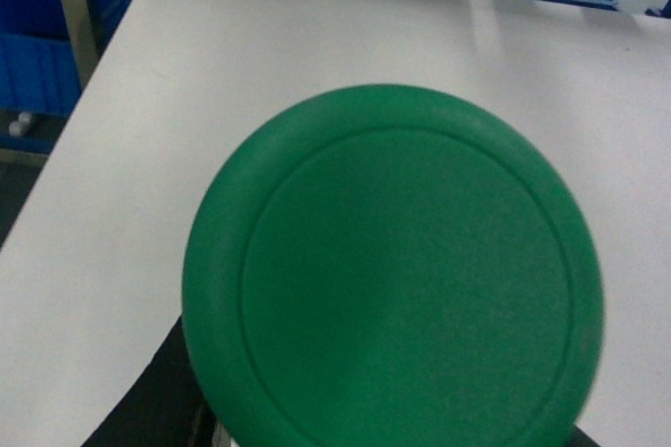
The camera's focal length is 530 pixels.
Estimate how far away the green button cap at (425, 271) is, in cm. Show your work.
Real size ≈ 5.2 cm
Opposite edges: (183, 271), (600, 271)
Size in the image = 600 − 183 = 417 px
Distance = focal length × real size / size in the image = 530 × 5.2 / 417 = 6.6 cm
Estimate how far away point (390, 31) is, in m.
0.51
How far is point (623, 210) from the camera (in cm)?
38.6
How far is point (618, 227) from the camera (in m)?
0.38
